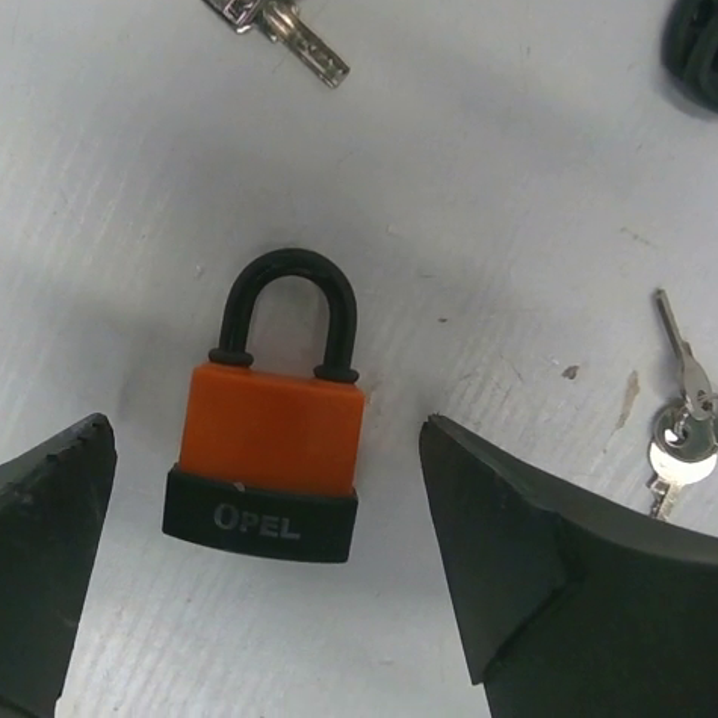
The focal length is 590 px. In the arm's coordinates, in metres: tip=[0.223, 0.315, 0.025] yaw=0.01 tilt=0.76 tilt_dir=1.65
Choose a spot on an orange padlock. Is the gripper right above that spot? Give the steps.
Orange padlock: pixel (260, 479)
Where the gripper would land: (268, 429)
Error right in the image ≈ -0.001 m
Error up in the image ≈ -0.009 m
Image right, in the arm's axes = (cos(yaw), sin(yaw)) = (cos(0.01), sin(0.01)) = (1.000, 0.010)
Image up, in the arm's axes = (-sin(yaw), cos(yaw)) = (-0.010, 1.000)
Move = error right × image right + error up × image up = -0.001 × (1.000, 0.010) + (-0.009) × (-0.010, 1.000) = (-0.001, -0.009) m
New position = tip + move = (0.223, 0.315) + (-0.001, -0.009) = (0.222, 0.306) m
Distance to move = √((-0.001)² + (-0.009)²) = 0.009 m
Lined up (within 0.02 m)? 0.009 < 0.02, so yes
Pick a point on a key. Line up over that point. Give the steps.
Key: pixel (697, 386)
Where the gripper would land: (268, 429)
Error right in the image ≈ 0.107 m
Error up in the image ≈ 0.011 m
Image right, in the arm's axes = (cos(yaw), sin(yaw)) = (cos(0.01), sin(0.01)) = (1.000, 0.010)
Image up, in the arm's axes = (-sin(yaw), cos(yaw)) = (-0.010, 1.000)
Move = error right × image right + error up × image up = 0.107 × (1.000, 0.010) + 0.011 × (-0.010, 1.000) = (0.107, 0.012) m
New position = tip + move = (0.223, 0.315) + (0.107, 0.012) = (0.330, 0.327) m
Distance to move = √(0.107² + 0.012²) = 0.108 m
Lined up already (within 0.02 m)? 0.108 ≥ 0.02, so no
